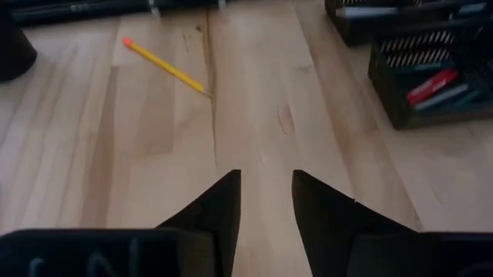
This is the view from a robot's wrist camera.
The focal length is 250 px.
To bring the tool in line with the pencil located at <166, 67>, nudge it left.
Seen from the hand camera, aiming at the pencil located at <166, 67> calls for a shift up.
